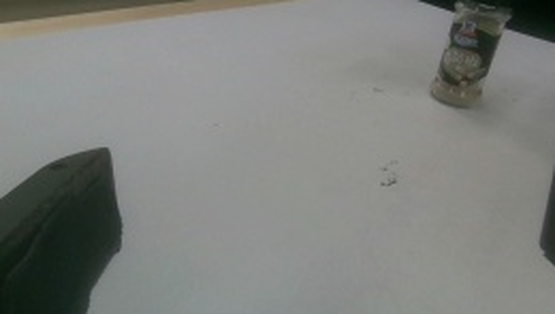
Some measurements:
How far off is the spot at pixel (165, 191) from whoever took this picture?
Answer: 23.9 centimeters
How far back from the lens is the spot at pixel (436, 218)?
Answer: 24.7 centimeters
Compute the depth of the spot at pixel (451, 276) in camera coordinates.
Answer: 21.2 centimeters
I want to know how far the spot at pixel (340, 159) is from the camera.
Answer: 28.5 centimeters
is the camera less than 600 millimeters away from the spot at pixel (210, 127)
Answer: yes
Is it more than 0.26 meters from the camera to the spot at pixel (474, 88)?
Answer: yes
